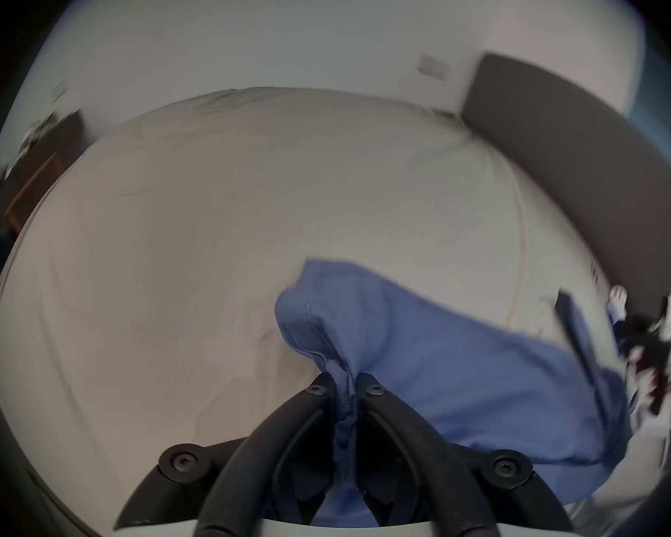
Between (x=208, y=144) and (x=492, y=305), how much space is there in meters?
0.57

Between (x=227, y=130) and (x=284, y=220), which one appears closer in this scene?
(x=284, y=220)

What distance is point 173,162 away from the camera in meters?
0.31

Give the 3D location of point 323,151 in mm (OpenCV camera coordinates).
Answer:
(-25, -225, 386)

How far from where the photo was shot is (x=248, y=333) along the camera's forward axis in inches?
6.49

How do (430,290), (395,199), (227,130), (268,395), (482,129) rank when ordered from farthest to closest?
1. (482,129)
2. (227,130)
3. (395,199)
4. (430,290)
5. (268,395)

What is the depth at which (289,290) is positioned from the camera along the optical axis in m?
0.18

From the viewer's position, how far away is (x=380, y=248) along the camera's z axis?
0.813 feet

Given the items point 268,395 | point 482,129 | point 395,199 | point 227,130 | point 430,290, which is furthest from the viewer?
point 482,129

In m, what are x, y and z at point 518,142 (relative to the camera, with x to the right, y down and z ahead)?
(0.807, -0.587, 0.645)

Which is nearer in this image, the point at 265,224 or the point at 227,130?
the point at 265,224

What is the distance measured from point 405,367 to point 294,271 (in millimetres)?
133

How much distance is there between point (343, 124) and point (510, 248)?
52.0 cm

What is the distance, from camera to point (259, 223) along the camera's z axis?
0.24 m

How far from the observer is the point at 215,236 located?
8.66 inches

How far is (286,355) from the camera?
160mm

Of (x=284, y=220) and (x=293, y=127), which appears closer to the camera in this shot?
(x=284, y=220)

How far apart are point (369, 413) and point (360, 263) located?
0.17m

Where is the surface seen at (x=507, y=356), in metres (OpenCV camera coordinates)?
(0.187, 0.095, 0.176)

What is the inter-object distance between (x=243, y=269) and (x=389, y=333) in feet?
0.48

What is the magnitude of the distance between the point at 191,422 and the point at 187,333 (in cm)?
7.3

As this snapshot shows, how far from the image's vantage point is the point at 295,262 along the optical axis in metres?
0.22

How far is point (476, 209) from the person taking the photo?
1.209 ft
